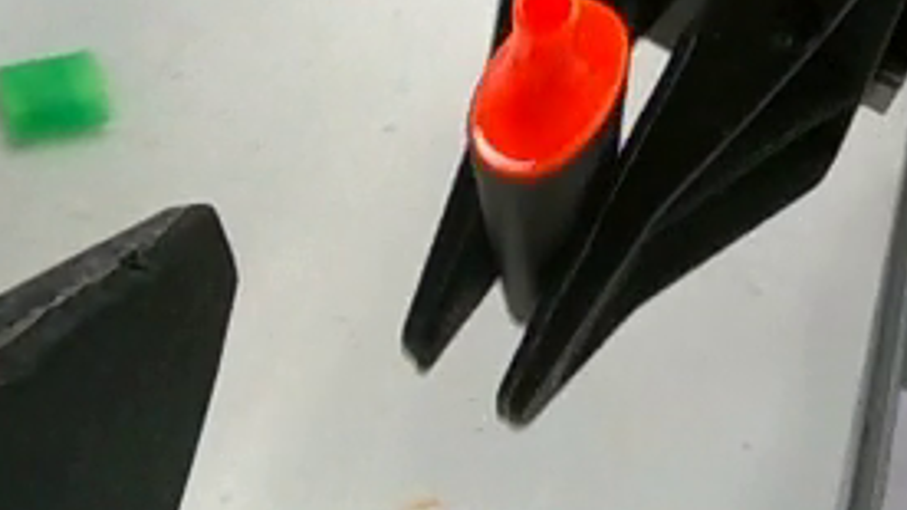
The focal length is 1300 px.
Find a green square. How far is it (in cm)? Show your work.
Pixel: (54, 100)
Edges: (44, 61), (57, 139)
Apparent size = √((57 - 44)² + (139 - 61)²) = 79 px
Actual size ≈ 2.6 cm
Distance = focal length × actual size / apparent size = 1300 × 2.6 / 79 = 42.8 cm
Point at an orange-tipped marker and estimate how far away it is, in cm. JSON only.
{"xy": [550, 100], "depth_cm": 16.4}
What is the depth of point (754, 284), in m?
0.519
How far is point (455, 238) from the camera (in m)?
0.206
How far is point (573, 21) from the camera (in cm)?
15.7
